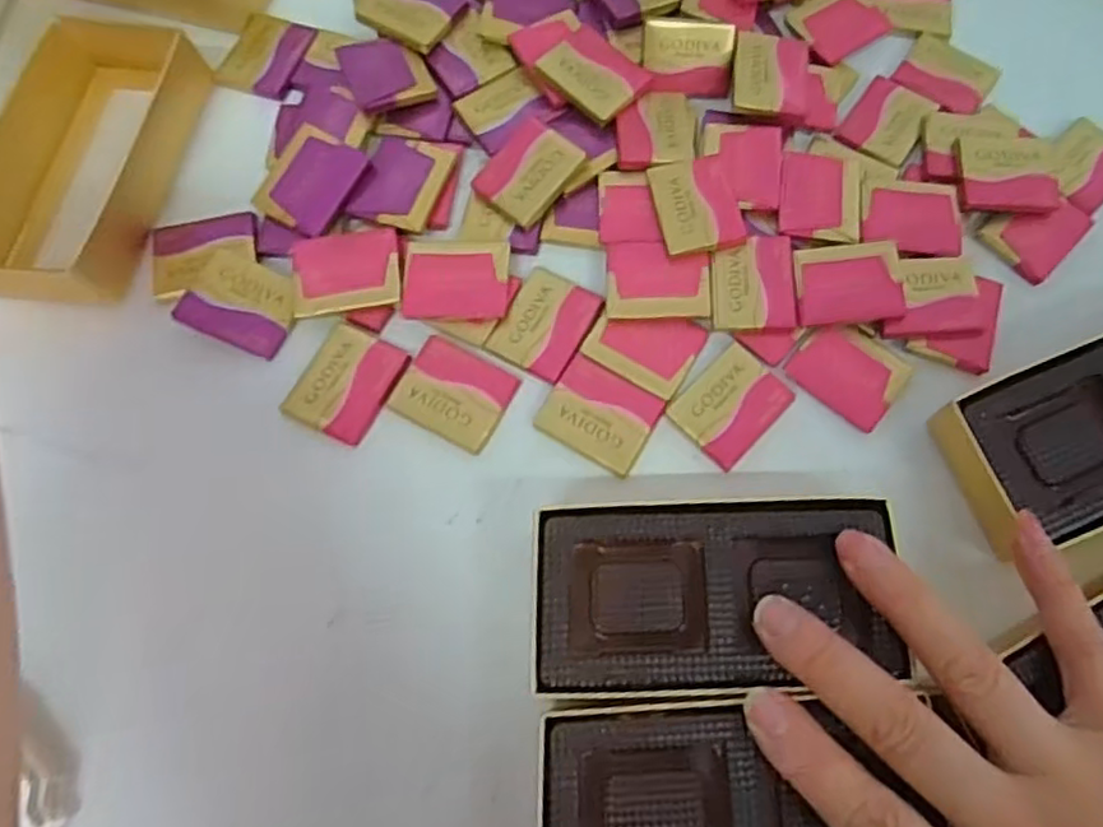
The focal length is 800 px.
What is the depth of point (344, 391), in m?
0.295
